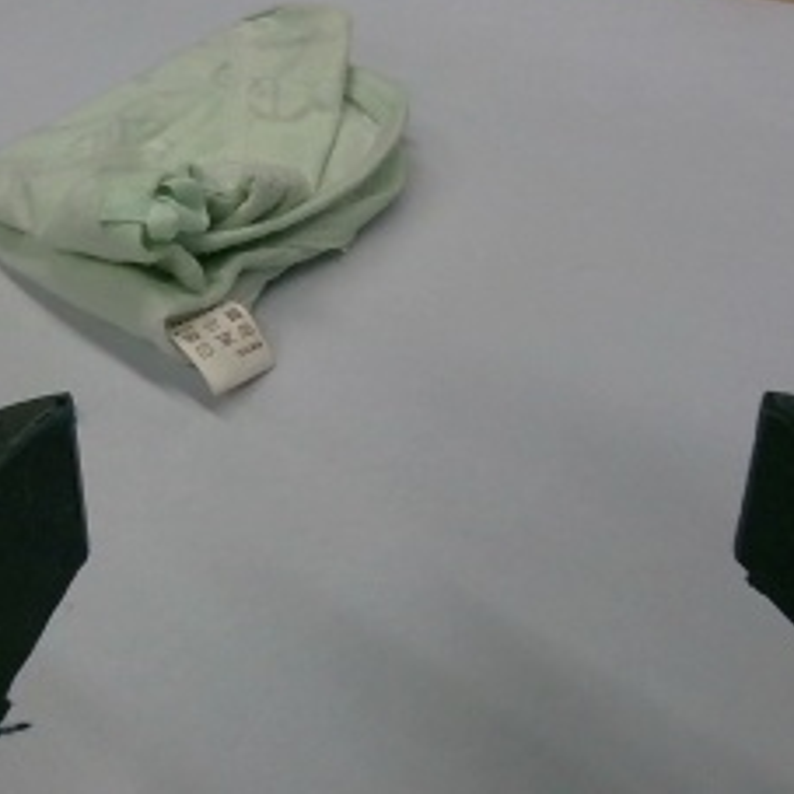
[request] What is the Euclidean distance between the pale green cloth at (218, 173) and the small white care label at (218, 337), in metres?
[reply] About 0.048 m.
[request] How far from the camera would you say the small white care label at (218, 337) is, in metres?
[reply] About 0.180 m.
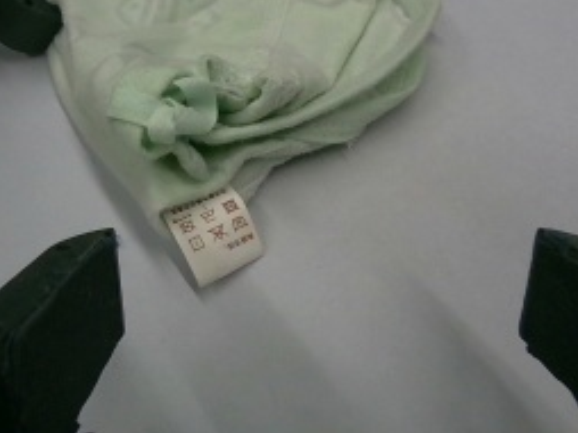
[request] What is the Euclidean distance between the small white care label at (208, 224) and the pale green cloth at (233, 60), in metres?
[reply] About 0.049 m.
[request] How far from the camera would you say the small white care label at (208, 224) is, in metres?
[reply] About 0.130 m.
